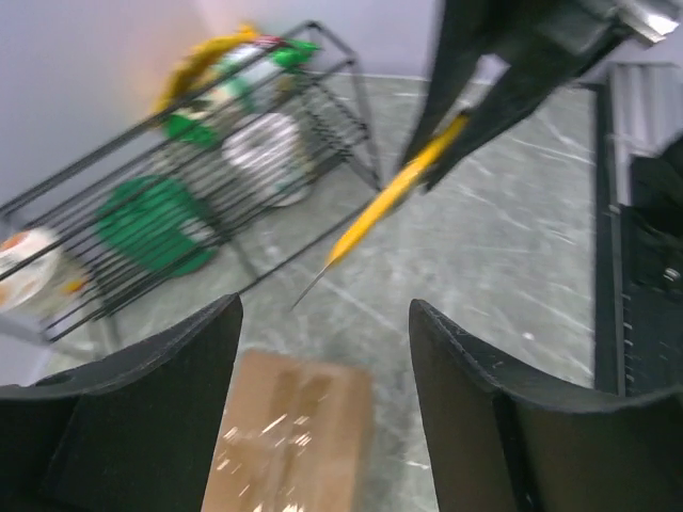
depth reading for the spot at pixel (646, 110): 62.5 cm
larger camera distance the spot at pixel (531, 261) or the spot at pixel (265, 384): the spot at pixel (531, 261)
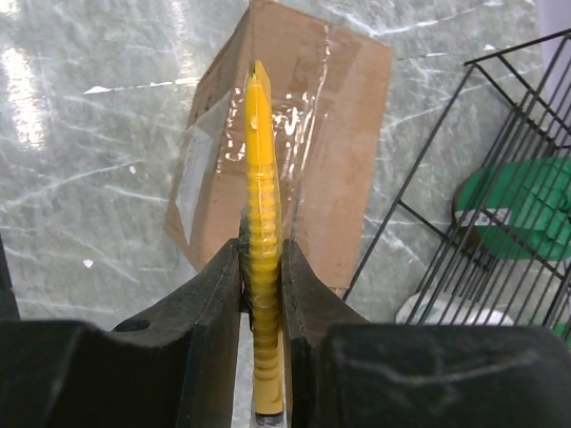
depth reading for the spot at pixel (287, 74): 24.6 cm
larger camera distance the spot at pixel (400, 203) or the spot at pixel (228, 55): the spot at pixel (400, 203)
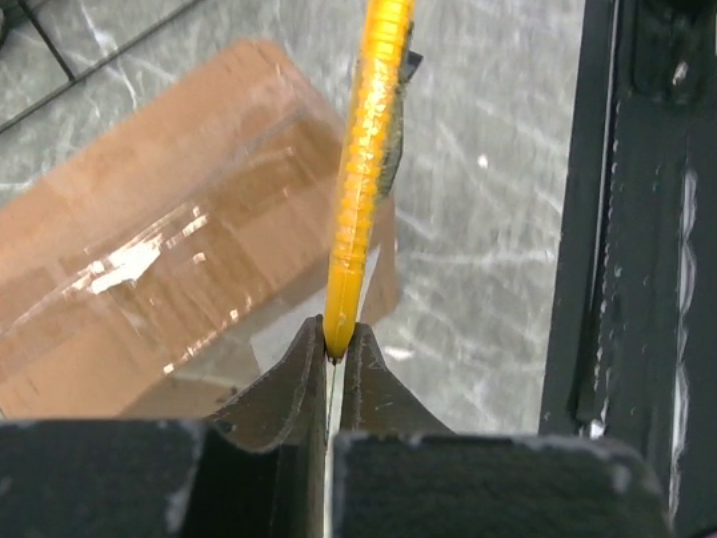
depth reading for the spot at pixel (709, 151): 44.1 cm
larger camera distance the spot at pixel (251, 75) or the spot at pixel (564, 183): the spot at pixel (564, 183)
